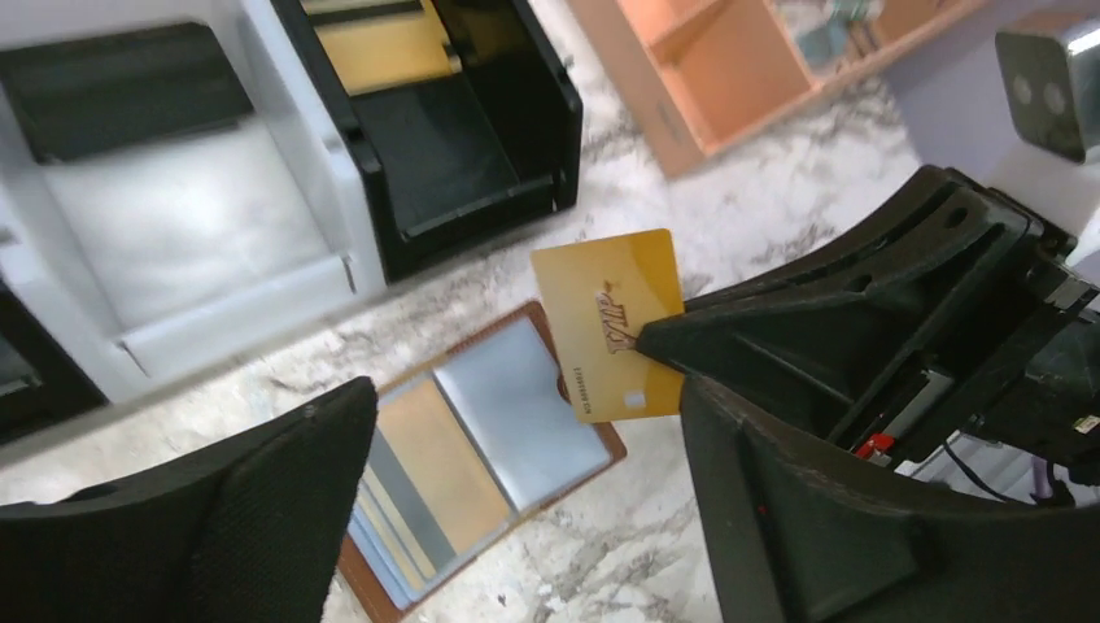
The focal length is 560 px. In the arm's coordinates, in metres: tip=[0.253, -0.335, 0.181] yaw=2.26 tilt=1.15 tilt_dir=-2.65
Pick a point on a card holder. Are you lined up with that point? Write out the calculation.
Card holder: at (483, 447)
Going straight down, the gripper lands at: (412, 420)
Error right in the picture ≈ 0.035 m
Error up in the picture ≈ -0.014 m
Picture right, in the arm's axes = (cos(yaw), sin(yaw)) = (cos(2.26), sin(2.26)) = (-0.636, 0.772)
Picture up, in the arm's axes = (-sin(yaw), cos(yaw)) = (-0.772, -0.636)
Move = error right × picture right + error up × picture up = 0.035 × (-0.636, 0.772) + (-0.014) × (-0.772, -0.636) = (-0.011, 0.036) m
Goal = tip + move = (0.253, -0.335) + (-0.011, 0.036) = (0.242, -0.299) m
Length of the move = √((-0.011)² + 0.036²) = 0.038 m
Lined up (within 0.02 m)? 0.038 ≥ 0.02, so no
